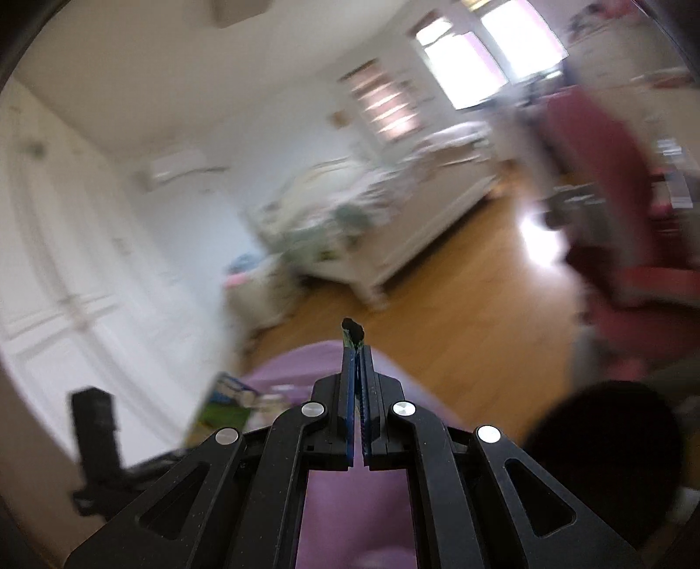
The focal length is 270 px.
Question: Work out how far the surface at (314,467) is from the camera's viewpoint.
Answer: 6.5 cm.

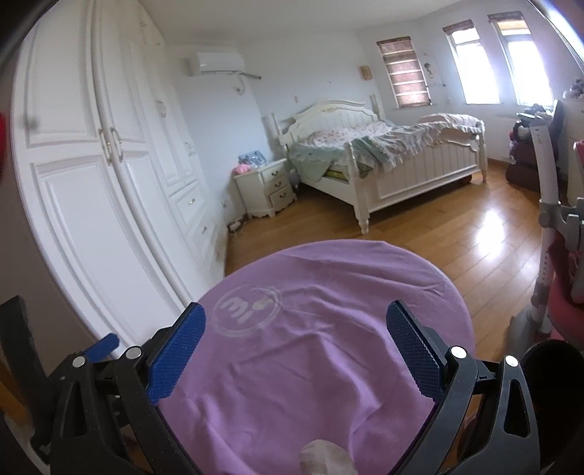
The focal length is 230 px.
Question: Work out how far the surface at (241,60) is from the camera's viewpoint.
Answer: 237.5 cm.

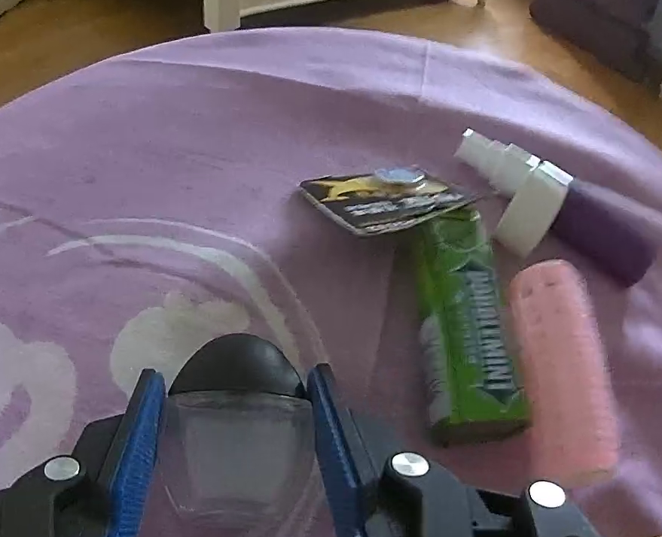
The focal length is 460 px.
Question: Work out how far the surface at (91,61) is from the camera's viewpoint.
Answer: 129.5 cm.

